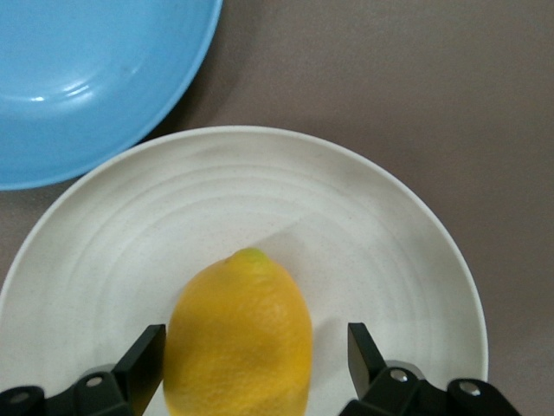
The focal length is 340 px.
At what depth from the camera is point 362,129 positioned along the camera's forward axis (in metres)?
0.17

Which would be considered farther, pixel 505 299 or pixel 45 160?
pixel 505 299

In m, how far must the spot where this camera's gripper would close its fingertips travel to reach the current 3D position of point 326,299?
0.04

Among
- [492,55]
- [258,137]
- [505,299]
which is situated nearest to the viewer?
[258,137]

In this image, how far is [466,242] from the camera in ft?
0.58

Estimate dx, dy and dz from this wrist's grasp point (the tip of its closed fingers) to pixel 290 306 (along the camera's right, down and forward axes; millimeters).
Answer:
(15, -20, -27)

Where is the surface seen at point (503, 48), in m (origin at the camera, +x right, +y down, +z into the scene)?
(0.109, -0.078, 0.162)

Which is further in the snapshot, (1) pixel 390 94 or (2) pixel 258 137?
(1) pixel 390 94

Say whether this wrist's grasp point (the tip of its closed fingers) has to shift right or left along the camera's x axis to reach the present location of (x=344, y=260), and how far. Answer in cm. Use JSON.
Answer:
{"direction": "right", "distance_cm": 4.3}

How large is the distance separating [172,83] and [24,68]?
7.2 centimetres

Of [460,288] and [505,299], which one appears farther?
[505,299]

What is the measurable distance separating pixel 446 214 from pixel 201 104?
137 mm

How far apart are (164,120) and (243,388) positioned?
125 millimetres

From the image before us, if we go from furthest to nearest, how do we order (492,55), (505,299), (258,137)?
1. (505,299)
2. (492,55)
3. (258,137)

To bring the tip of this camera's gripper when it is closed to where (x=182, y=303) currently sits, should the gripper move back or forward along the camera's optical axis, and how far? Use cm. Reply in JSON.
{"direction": "back", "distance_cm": 2.4}

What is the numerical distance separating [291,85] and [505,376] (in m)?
0.20

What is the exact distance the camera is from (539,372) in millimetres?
189

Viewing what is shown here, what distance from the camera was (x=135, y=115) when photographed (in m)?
0.14

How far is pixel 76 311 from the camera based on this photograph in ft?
0.51

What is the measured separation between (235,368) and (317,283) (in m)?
0.06

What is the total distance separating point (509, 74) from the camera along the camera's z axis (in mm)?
164

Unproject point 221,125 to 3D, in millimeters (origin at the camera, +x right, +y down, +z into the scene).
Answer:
(-28, -41, 164)

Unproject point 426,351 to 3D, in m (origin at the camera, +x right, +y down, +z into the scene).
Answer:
(0.073, 0.071, 0.166)

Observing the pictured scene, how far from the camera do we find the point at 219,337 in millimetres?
127

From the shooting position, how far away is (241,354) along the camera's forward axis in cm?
12.6

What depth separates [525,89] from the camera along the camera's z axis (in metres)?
0.17

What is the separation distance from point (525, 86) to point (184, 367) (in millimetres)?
204
